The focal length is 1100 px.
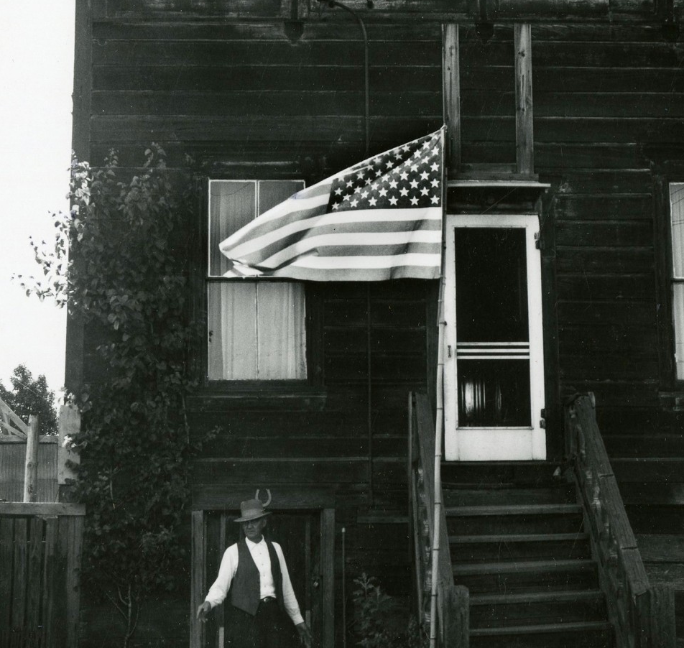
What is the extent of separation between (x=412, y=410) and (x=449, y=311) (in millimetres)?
1175

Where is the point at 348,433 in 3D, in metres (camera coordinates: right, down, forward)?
(0.05, 0.95, 9.57)

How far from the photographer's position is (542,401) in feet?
31.5

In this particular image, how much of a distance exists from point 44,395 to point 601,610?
30.0 meters

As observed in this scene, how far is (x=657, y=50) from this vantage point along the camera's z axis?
33.3 ft

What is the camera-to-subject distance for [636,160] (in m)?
9.98

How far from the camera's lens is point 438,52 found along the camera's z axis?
33.1 ft

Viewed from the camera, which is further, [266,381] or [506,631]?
[266,381]

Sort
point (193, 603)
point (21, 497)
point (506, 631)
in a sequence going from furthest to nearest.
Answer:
point (21, 497) → point (193, 603) → point (506, 631)

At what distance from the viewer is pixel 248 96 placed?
10014 mm

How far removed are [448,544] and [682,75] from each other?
5.08 metres

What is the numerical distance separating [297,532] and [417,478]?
145 cm

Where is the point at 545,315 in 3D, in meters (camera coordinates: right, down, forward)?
(1.82, -0.08, 9.77)

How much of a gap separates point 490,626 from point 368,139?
4.40 metres

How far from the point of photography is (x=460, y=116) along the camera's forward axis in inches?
393

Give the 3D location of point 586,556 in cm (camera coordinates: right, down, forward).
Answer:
(191, 181, 848)

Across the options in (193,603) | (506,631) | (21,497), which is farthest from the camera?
(21,497)

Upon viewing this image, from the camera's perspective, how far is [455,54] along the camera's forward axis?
10056 mm

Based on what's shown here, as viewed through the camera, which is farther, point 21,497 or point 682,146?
point 21,497

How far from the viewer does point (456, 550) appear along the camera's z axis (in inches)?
334

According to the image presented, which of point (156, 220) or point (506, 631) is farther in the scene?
point (156, 220)

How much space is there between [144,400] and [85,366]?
645 mm

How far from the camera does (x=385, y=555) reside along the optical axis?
368 inches
